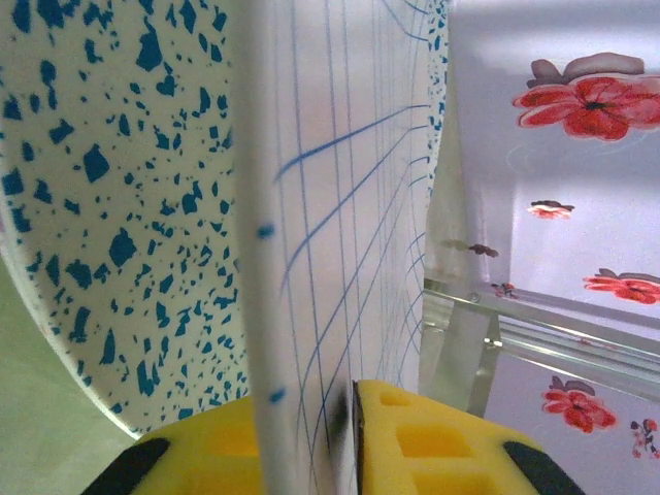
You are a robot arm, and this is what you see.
what correction lines the end effector up with the speckled plate at (118, 206)? horizontal and vertical
a: left by 4.8 centimetres and down by 3.7 centimetres
b: right by 4.8 centimetres and down by 3.7 centimetres
c: left by 4.8 centimetres and up by 3.7 centimetres
d: right by 4.8 centimetres and up by 3.7 centimetres
c

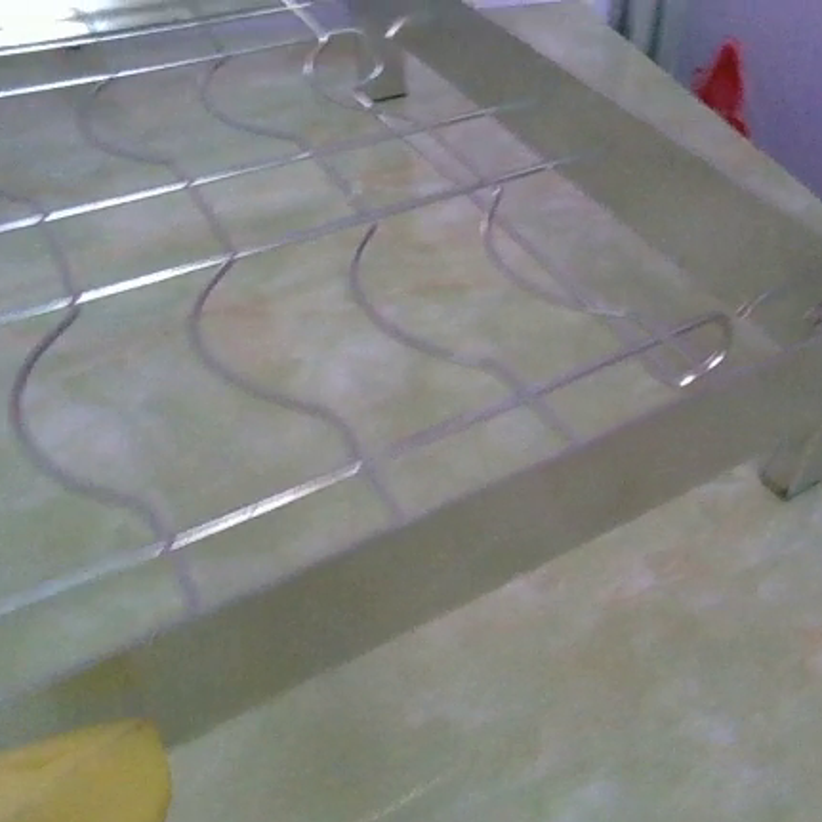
what correction lines the end effector up with the dish rack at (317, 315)? horizontal and vertical
a: left by 6.7 centimetres and up by 1.4 centimetres
b: right by 6.7 centimetres and up by 1.4 centimetres
a

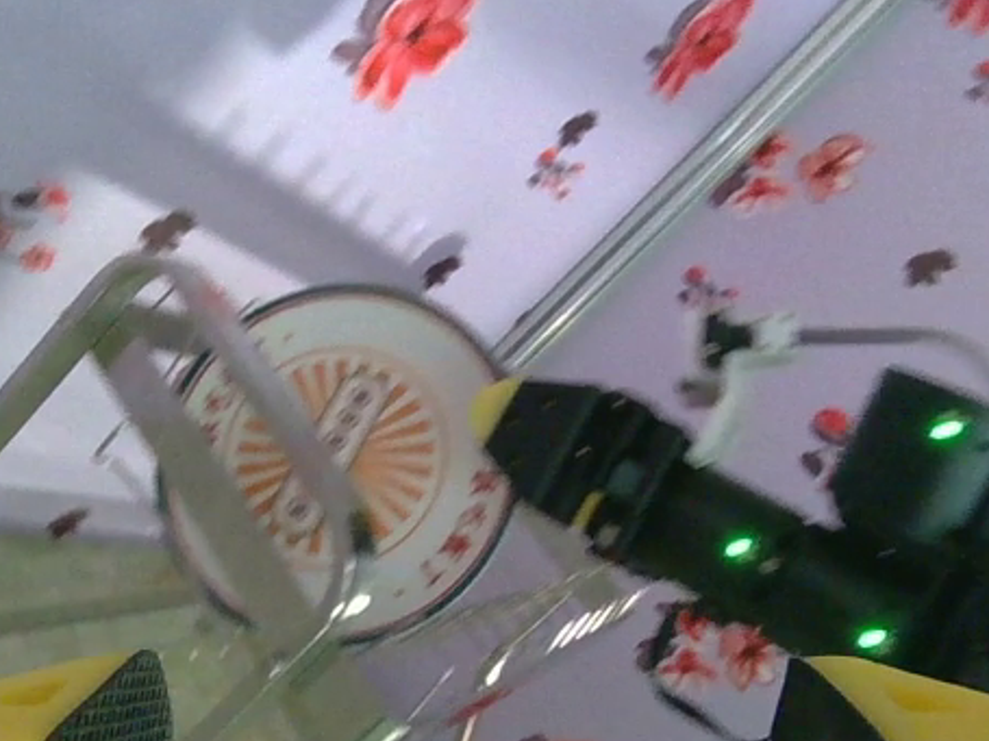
what correction lines the end effector up with the dish rack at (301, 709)? horizontal and vertical
a: left by 7.0 centimetres and down by 21.2 centimetres
b: right by 7.0 centimetres and down by 21.2 centimetres
c: left by 7.0 centimetres and up by 21.2 centimetres
d: right by 7.0 centimetres and up by 21.2 centimetres
a

